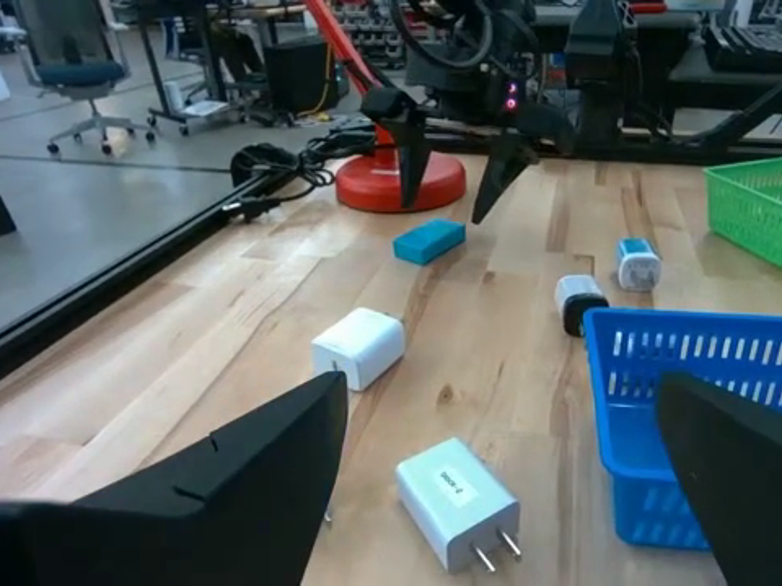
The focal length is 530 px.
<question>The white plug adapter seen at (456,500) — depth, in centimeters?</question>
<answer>21.7 centimeters</answer>
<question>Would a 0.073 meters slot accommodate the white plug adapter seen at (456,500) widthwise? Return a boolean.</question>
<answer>true</answer>
